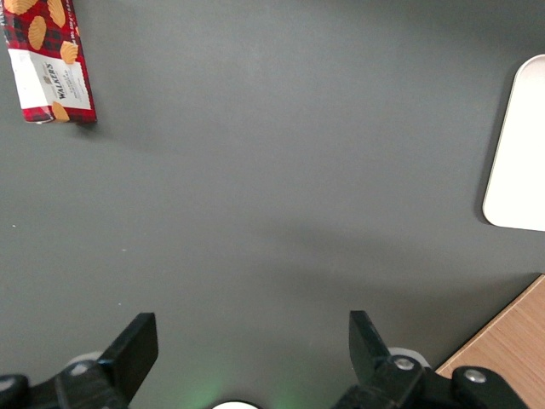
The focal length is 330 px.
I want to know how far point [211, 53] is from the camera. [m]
0.518 m
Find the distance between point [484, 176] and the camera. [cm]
53.6 cm
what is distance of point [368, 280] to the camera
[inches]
23.2 in
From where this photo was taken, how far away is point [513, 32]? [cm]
48.5 cm
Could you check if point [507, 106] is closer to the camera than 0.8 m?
yes
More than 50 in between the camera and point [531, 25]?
no
